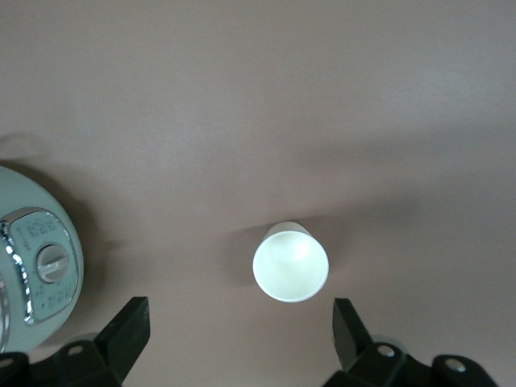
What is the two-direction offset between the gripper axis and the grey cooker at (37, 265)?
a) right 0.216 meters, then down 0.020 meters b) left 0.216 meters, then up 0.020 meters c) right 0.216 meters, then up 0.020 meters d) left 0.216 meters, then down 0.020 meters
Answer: d
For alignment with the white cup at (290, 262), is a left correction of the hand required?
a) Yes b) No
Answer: b
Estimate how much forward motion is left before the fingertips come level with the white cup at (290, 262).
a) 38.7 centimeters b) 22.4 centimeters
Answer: b
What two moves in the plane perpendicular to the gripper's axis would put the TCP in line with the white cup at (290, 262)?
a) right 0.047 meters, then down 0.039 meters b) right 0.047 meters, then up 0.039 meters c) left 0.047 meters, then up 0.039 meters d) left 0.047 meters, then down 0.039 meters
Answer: a
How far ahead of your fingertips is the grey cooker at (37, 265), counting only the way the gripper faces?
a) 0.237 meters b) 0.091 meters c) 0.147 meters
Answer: c
